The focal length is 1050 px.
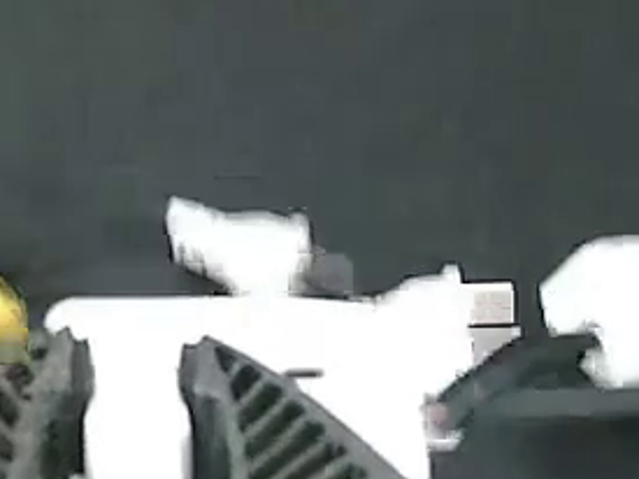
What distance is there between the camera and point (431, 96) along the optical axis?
340 mm

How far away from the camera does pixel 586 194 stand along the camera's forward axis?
0.330 metres

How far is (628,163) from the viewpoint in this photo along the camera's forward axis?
1.107 feet

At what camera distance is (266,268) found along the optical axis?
287 millimetres

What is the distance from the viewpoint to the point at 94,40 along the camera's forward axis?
33.4 centimetres

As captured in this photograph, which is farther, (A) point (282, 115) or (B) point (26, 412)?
(A) point (282, 115)

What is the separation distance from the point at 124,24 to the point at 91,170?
0.057 meters

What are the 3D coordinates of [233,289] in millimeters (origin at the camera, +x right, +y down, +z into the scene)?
(-24, 14, 297)

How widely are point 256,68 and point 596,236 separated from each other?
0.377ft

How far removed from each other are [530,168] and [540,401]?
0.258ft

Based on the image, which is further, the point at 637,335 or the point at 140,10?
the point at 140,10

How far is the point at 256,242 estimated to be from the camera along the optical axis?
28.9 cm

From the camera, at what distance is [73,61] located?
32.8 centimetres

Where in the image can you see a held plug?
[133,440]

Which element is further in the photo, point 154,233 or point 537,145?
point 537,145

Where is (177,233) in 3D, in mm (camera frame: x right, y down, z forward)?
(-40, -2, 298)

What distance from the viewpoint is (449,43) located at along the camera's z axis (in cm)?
35.2

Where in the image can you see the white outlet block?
(275, 347)

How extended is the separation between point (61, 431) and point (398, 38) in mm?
260
